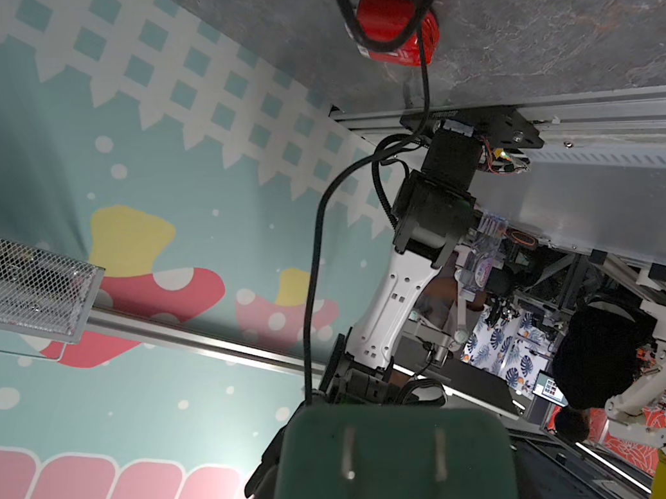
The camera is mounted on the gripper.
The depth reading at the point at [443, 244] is 19.0 inches.
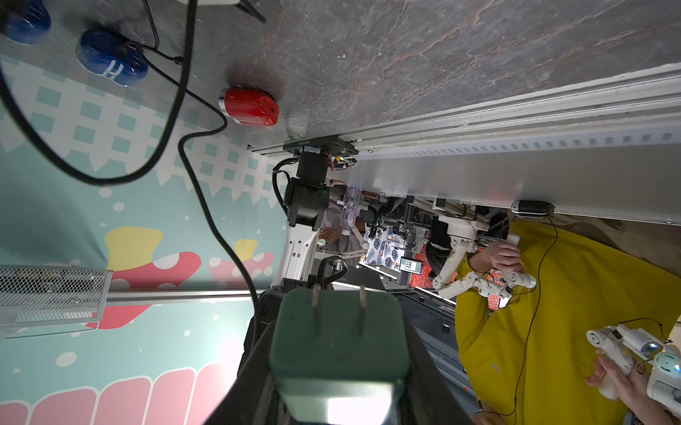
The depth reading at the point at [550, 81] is 6.9 inches.
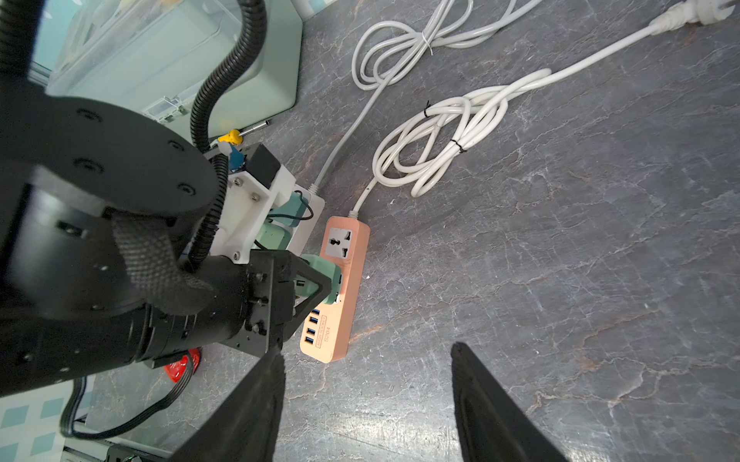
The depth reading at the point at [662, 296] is 8.2 inches.
